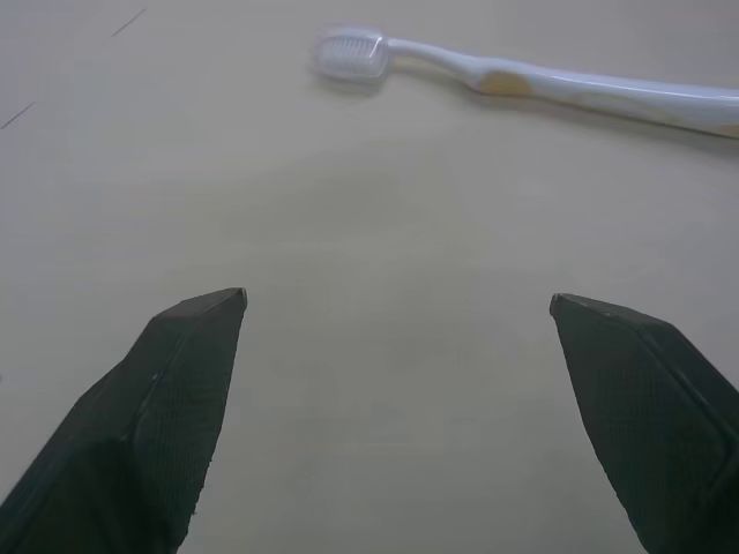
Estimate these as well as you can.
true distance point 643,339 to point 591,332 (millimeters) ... 15
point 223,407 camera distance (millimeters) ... 86
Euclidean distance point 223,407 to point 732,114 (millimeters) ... 182
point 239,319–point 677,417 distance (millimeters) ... 80
